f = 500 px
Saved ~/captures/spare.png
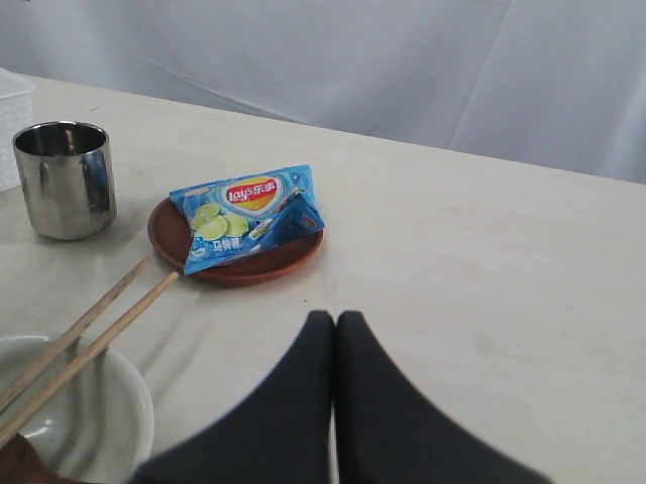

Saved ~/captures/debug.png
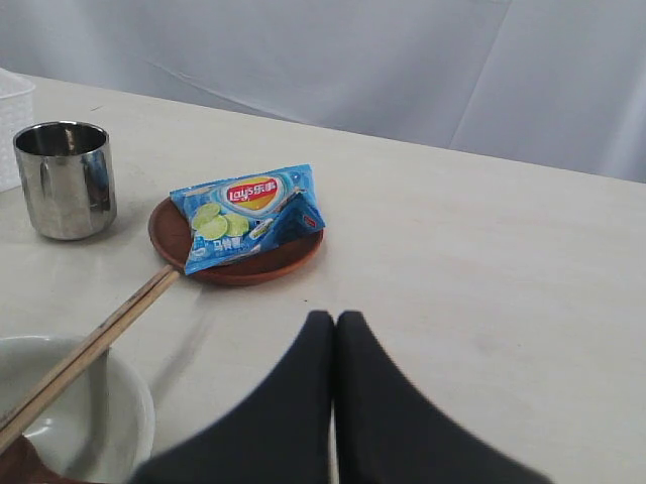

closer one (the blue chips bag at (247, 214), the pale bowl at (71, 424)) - the pale bowl
